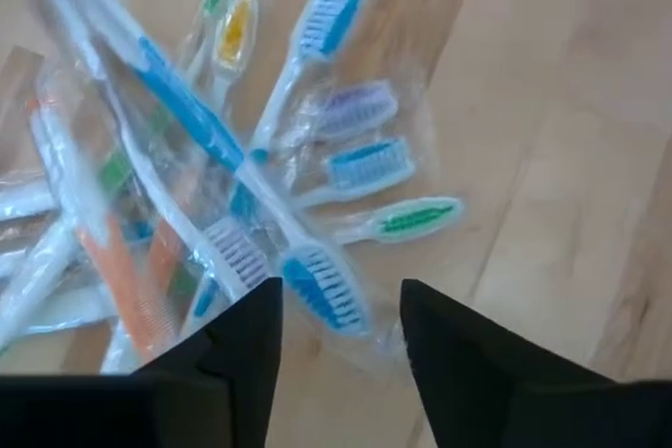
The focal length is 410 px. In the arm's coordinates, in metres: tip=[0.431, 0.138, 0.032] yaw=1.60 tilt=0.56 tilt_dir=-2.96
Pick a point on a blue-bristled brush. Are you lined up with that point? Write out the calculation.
Blue-bristled brush: pixel (316, 289)
Going straight down, the gripper lands at: (343, 295)
Gap right in the picture ≈ -0.009 m
Gap up in the picture ≈ 0.002 m
Picture right, in the arm's axes = (cos(yaw), sin(yaw)) = (cos(1.60), sin(1.60)) = (-0.029, 1.000)
Picture up, in the arm's axes = (-sin(yaw), cos(yaw)) = (-1.000, -0.029)
Move = gap right · picture right + gap up · picture up = -0.009 · (-0.029, 1.000) + 0.002 · (-1.000, -0.029) = (-0.002, -0.009) m
Goal = tip + move = (0.431, 0.138) + (-0.002, -0.009) = (0.429, 0.129) m
Length of the move = √((-0.002)² + (-0.009)²) = 0.009 m
Lined up (within 0.02 m)? 0.009 < 0.02, so yes
